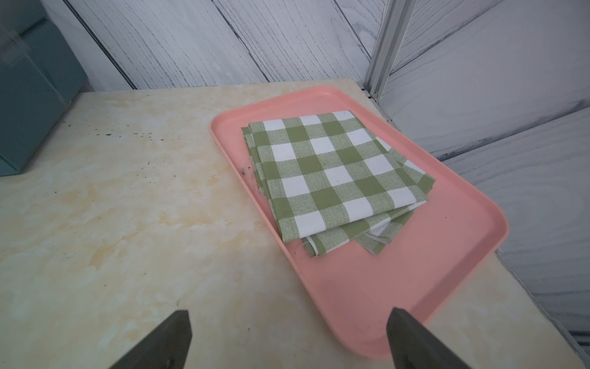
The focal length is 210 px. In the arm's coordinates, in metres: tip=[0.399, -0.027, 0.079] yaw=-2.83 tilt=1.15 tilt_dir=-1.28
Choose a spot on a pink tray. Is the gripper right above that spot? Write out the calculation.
Pink tray: pixel (355, 283)
Spot straight below the gripper: (286, 333)
Offset right in the picture ~ 0.053 m
Offset up in the picture ~ 0.032 m
Picture right, in the arm's axes = (cos(yaw), sin(yaw)) = (cos(-2.83), sin(-2.83)) = (-0.952, -0.307)
Picture up, in the arm's axes = (-sin(yaw), cos(yaw)) = (0.307, -0.952)
Move = offset right * picture right + offset up * picture up = 0.053 * (-0.952, -0.307) + 0.032 * (0.307, -0.952) = (-0.041, -0.047) m
Target = tip + move = (0.399, -0.027) + (-0.041, -0.047) = (0.358, -0.074) m
Length of the move = sqrt((-0.041)**2 + (-0.047)**2) = 0.062 m
Lined up (within 0.02 m)? 0.062 >= 0.02, so no
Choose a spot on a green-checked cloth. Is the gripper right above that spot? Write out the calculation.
Green-checked cloth: pixel (335, 178)
Spot straight below the gripper: (286, 333)
Offset right in the picture ~ 0.046 m
Offset up in the picture ~ 0.126 m
Picture right, in the arm's axes = (cos(yaw), sin(yaw)) = (cos(-2.83), sin(-2.83)) = (-0.952, -0.307)
Picture up, in the arm's axes = (-sin(yaw), cos(yaw)) = (0.307, -0.952)
Move = offset right * picture right + offset up * picture up = 0.046 * (-0.952, -0.307) + 0.126 * (0.307, -0.952) = (-0.005, -0.134) m
Target = tip + move = (0.399, -0.027) + (-0.005, -0.134) = (0.394, -0.161) m
Length of the move = sqrt((-0.005)**2 + (-0.134)**2) = 0.134 m
Lined up (within 0.02 m)? 0.134 >= 0.02, so no
